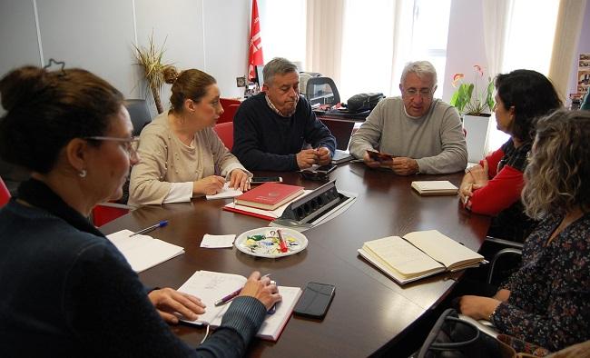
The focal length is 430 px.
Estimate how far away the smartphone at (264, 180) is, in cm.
212.7
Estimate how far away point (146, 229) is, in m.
1.559
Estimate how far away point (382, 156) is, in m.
2.365
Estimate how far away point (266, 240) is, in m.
1.424
